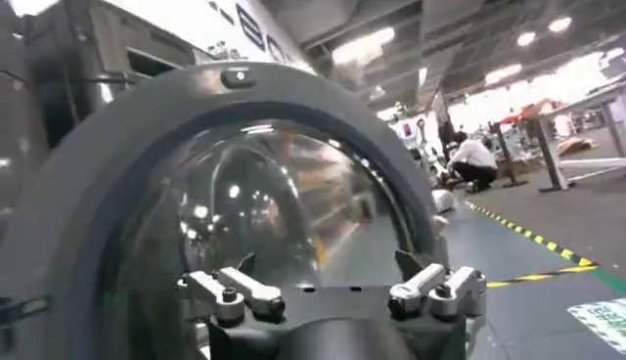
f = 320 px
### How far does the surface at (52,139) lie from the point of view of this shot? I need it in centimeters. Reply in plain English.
The surface at (52,139) sits about 42 cm away.

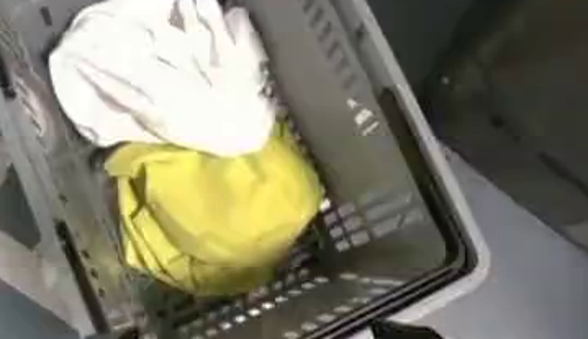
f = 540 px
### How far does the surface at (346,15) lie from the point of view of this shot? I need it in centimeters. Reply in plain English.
The surface at (346,15) sits about 42 cm away.

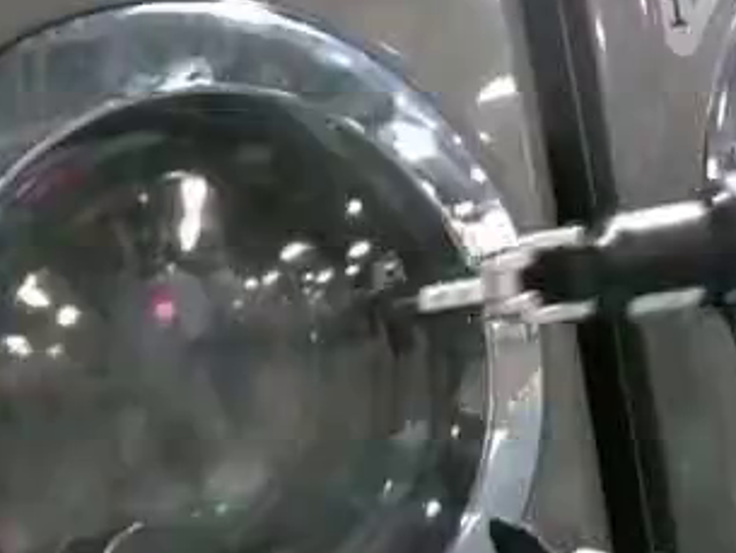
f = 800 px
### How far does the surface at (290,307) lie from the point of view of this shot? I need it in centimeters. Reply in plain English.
The surface at (290,307) sits about 63 cm away.

